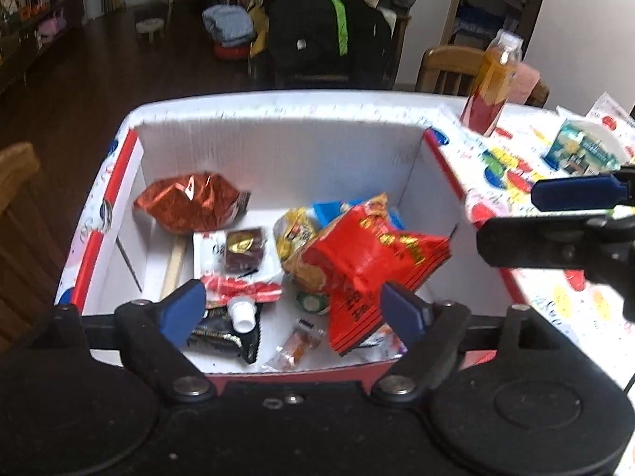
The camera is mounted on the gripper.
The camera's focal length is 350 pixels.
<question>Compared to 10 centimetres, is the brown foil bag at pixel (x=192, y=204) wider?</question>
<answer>No</answer>
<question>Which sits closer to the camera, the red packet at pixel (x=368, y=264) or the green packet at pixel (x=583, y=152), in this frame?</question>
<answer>The red packet</answer>
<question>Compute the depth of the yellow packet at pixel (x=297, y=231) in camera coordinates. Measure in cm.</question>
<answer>30.4 centimetres</answer>
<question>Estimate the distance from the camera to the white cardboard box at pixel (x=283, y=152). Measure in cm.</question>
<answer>32.2 centimetres</answer>
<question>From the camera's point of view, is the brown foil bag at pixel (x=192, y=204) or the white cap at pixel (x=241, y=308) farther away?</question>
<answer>The brown foil bag</answer>
